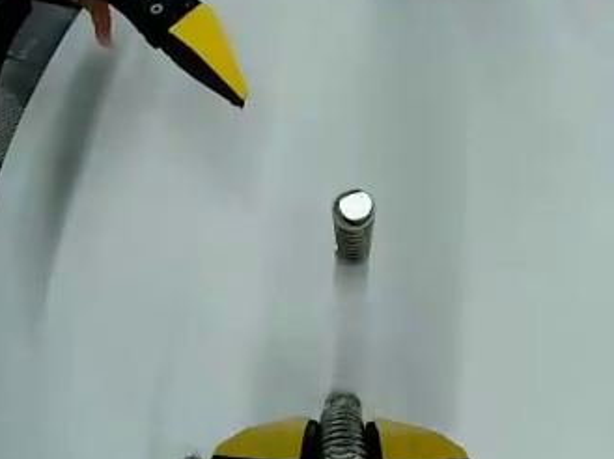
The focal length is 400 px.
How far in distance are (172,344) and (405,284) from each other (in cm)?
11.9

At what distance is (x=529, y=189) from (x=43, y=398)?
304mm

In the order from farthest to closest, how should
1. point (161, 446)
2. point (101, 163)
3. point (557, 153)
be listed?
1. point (101, 163)
2. point (557, 153)
3. point (161, 446)

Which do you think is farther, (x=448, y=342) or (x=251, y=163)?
(x=251, y=163)

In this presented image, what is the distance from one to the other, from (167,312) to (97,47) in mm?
226

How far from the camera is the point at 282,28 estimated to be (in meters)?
0.25

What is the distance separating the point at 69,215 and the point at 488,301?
0.24 meters

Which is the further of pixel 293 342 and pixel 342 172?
pixel 342 172

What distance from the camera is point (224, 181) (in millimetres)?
211

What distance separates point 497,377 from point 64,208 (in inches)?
10.40

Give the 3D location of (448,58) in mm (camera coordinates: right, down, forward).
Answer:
(90, -113, 230)

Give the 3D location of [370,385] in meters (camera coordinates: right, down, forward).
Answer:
(0.029, 0.072, 0.170)

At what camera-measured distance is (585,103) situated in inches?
8.41

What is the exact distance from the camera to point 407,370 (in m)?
0.17

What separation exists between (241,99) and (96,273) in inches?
5.00

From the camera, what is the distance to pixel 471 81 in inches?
8.76

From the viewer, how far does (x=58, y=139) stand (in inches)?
9.28

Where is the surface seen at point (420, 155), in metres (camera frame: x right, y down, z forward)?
(0.061, -0.041, 0.207)

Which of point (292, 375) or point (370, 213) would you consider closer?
point (370, 213)

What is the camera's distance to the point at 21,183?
22.7 centimetres

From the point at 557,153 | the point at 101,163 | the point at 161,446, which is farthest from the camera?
the point at 101,163

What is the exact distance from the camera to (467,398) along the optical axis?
0.537ft

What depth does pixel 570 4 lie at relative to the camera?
9.87 inches
